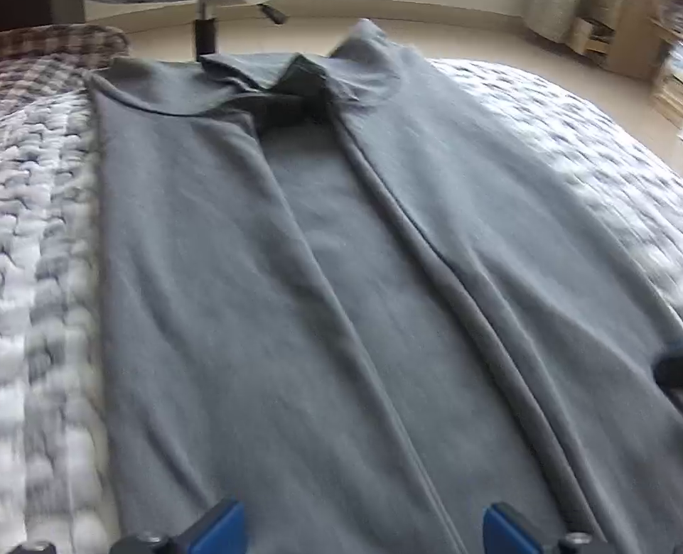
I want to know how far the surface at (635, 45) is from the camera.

Around 2.029 meters

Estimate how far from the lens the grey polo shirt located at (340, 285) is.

Around 0.232 meters

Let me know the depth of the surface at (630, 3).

Around 1.898 meters

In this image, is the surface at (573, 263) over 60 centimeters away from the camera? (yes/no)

No

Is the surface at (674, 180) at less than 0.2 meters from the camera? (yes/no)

No

